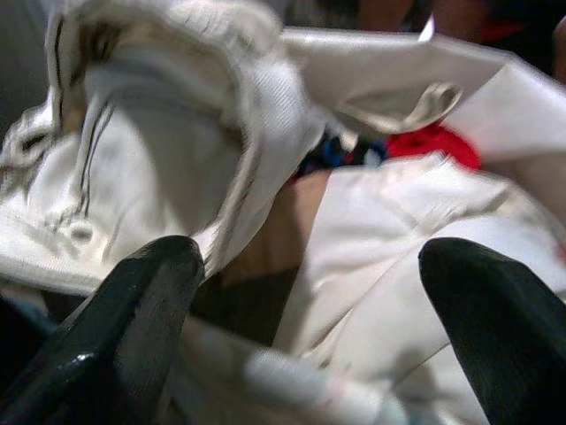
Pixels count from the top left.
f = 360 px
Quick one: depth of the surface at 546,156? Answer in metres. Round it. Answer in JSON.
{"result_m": 0.32}
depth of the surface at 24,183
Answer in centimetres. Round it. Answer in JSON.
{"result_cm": 17}
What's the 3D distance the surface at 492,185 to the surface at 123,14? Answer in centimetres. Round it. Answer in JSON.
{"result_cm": 23}
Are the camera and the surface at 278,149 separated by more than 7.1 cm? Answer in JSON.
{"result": true}
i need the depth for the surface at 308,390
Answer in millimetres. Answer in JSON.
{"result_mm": 142}
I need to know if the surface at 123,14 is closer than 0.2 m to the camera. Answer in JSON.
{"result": true}
